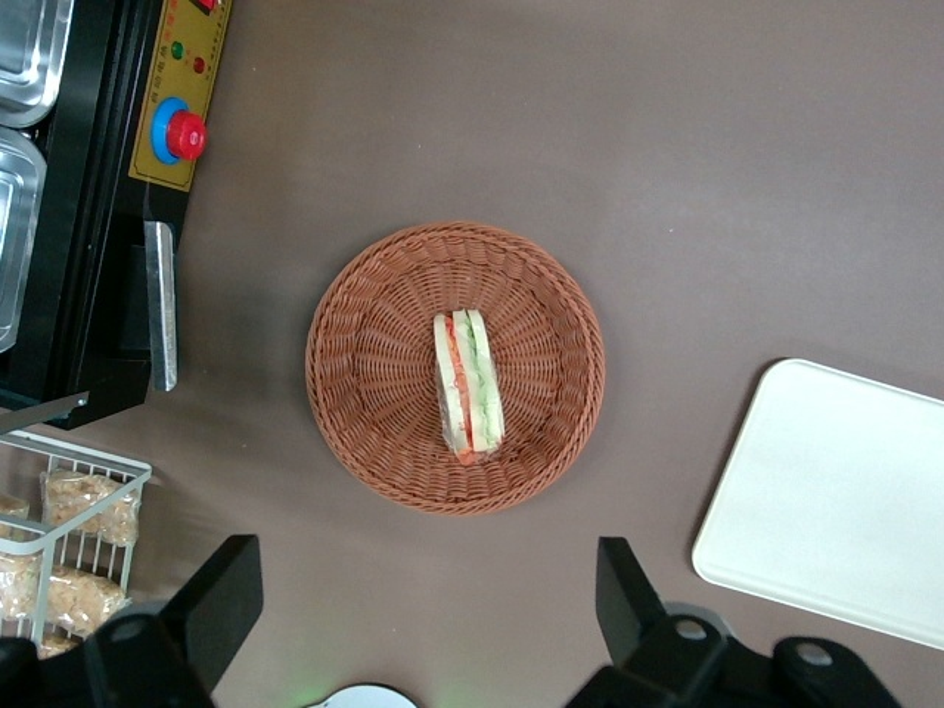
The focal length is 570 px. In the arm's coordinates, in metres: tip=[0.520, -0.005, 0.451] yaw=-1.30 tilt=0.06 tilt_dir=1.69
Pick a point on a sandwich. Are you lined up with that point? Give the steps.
Sandwich: at (469, 385)
Spot straight below the gripper: (486, 352)
Gap right in the picture ≈ -0.015 m
Gap up in the picture ≈ -0.027 m
Picture right, in the arm's axes = (cos(yaw), sin(yaw)) = (cos(-1.30), sin(-1.30)) = (0.267, -0.964)
Picture up, in the arm's axes = (-sin(yaw), cos(yaw)) = (0.964, 0.267)
Move = gap right * picture right + gap up * picture up = -0.015 * (0.267, -0.964) + (-0.027) * (0.964, 0.267) = (-0.030, 0.007) m
Goal = tip + move = (0.520, -0.005) + (-0.030, 0.007) = (0.490, 0.002) m
Distance to move = sqrt((-0.030)^2 + 0.007^2) = 0.031 m
Lined up (within 0.02 m)? 0.031 >= 0.02, so no
